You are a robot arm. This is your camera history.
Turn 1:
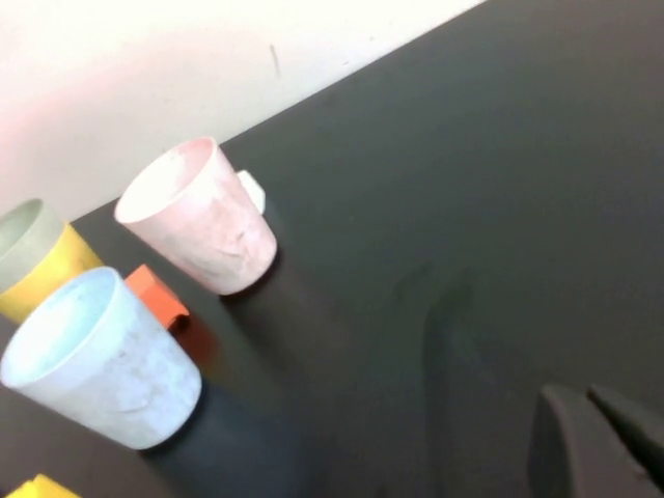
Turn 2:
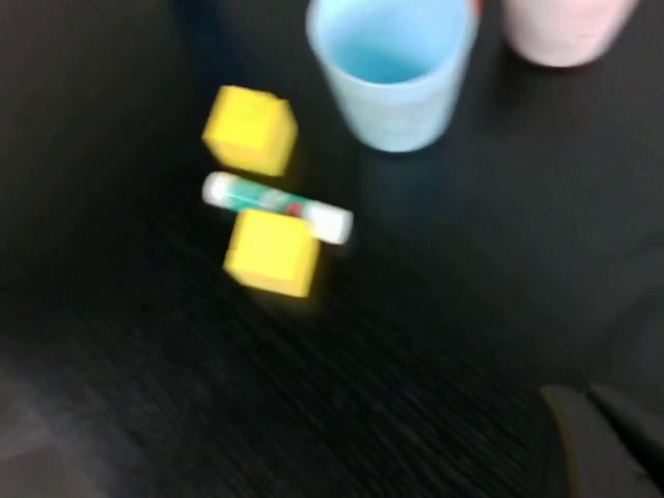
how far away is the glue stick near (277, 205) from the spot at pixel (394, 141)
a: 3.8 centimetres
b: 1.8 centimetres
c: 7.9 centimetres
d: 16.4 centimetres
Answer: c: 7.9 centimetres
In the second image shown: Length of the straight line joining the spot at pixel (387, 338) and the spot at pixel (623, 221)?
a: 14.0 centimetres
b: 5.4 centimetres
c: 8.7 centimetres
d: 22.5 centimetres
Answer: a: 14.0 centimetres
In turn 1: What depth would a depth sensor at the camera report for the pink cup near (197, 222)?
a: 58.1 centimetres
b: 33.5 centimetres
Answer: b: 33.5 centimetres
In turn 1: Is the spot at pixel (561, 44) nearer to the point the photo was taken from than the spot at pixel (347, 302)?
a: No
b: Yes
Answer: a: No
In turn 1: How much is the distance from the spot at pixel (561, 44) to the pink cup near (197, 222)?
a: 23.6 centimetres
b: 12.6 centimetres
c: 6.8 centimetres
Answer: a: 23.6 centimetres
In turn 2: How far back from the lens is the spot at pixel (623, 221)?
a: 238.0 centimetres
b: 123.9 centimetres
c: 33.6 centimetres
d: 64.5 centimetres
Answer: c: 33.6 centimetres
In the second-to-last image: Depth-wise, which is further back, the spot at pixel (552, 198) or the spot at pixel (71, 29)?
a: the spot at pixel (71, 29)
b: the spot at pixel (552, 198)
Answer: a: the spot at pixel (71, 29)
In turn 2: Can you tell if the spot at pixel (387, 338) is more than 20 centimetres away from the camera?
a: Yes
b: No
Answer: a: Yes
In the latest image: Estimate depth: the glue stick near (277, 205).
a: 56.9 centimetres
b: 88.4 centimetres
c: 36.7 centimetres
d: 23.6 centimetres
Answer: c: 36.7 centimetres
